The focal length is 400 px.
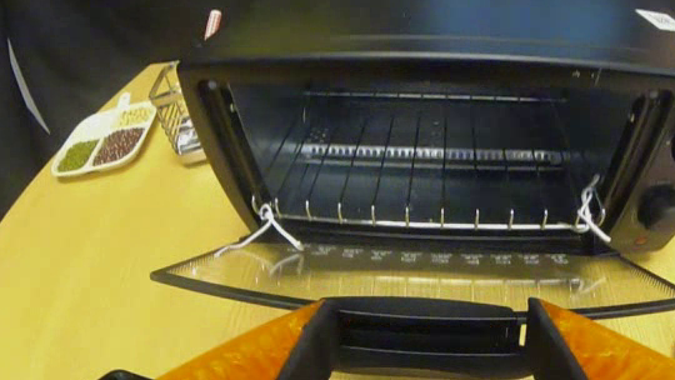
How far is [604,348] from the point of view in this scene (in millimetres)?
93

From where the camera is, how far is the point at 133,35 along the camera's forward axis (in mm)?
607

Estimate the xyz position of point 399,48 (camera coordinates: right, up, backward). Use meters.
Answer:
(0.027, 0.077, -0.179)

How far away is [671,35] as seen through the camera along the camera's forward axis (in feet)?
0.536

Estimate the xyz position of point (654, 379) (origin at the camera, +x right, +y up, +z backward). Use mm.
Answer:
(76, -62, -69)

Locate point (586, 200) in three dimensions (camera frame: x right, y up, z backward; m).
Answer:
(0.168, -0.013, -0.238)

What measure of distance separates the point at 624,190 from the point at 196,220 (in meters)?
0.364

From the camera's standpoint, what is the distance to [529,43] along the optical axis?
0.168m

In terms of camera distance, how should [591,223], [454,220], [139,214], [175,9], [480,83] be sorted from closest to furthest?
[480,83]
[591,223]
[454,220]
[139,214]
[175,9]

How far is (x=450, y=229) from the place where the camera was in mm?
274

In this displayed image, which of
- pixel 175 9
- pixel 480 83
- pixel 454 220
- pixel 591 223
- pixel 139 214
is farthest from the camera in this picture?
pixel 175 9

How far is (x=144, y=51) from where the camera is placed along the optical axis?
0.630 meters

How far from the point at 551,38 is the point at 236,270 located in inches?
11.57

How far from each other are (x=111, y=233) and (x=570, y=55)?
0.447 meters

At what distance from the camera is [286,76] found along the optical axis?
0.634 feet

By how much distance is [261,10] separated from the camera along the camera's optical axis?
0.255m

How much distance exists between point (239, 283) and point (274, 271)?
1.25 inches

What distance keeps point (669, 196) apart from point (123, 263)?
0.458 meters

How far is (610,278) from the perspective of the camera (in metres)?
0.253

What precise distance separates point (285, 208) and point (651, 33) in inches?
11.37

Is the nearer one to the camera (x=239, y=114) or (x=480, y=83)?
(x=480, y=83)

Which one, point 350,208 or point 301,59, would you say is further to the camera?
point 350,208
